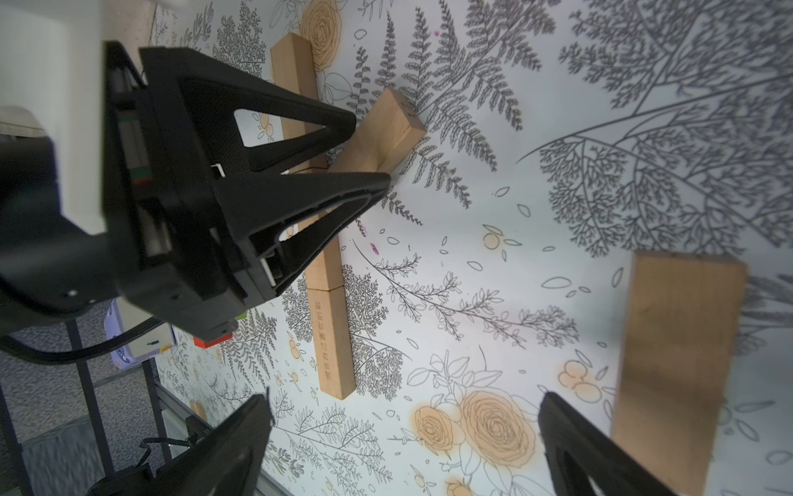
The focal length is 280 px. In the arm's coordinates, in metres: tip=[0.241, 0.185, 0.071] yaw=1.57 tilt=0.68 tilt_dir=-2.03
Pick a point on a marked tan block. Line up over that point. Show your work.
Marked tan block: at (687, 290)
Going straight down, the gripper lands at: (472, 335)
Offset right in the picture: about 0.073 m
Offset up in the picture: about 0.040 m
Picture right, in the arm's axes = (cos(yaw), sin(yaw)) = (cos(1.57), sin(1.57)) = (0.001, 1.000)
Picture up, in the arm's axes = (-sin(yaw), cos(yaw)) = (-1.000, 0.001)
Move = offset right * picture right + offset up * picture up = 0.073 * (0.001, 1.000) + 0.040 * (-1.000, 0.001) = (-0.040, 0.073) m
Target = tip + move = (0.241, 0.185) + (-0.040, 0.073) = (0.201, 0.258) m
Length of the move = sqrt((-0.040)^2 + 0.073^2) = 0.083 m
Lined up to begin with (within 0.02 m)? 0.083 >= 0.02, so no
